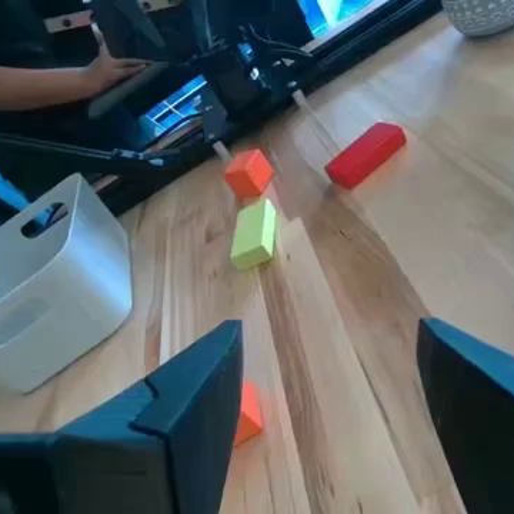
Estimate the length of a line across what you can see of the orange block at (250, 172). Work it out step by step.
Physical size ≈ 4.1 cm
Edges: (231, 186), (268, 161)
Apparent size = √((268 − 231)² + (186 − 161)²) = 45 px
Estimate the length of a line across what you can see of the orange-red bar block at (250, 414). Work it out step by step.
Physical size ≈ 2.9 cm
Edges: (247, 440), (255, 388)
Apparent size = √((255 − 247)² + (440 − 388)²) = 53 px
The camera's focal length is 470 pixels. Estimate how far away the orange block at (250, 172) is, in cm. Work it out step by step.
Distance from the camera = focal length × physical size / apparent size = 470 × 4.1 / 45 = 42.8 cm
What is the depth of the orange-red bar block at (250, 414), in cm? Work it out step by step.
Distance from the camera = focal length × physical size / apparent size = 470 × 2.9 / 53 = 25.7 cm
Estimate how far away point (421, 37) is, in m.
0.48
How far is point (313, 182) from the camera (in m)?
0.39
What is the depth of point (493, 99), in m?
0.34
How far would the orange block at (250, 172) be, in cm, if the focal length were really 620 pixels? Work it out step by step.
Distance from the camera = focal length × physical size / apparent size = 620 × 4.1 / 45 = 56.5 cm
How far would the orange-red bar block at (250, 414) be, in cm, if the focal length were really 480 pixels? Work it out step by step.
Distance from the camera = focal length × physical size / apparent size = 480 × 2.9 / 53 = 26.3 cm
